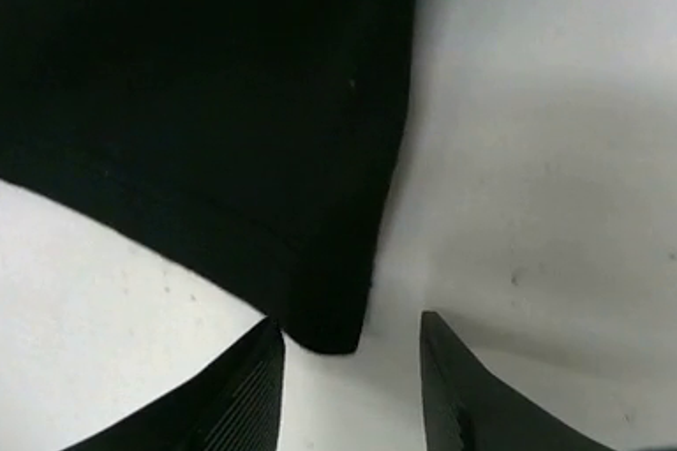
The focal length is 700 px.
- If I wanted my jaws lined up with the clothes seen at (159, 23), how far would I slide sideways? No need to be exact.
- 4 cm left
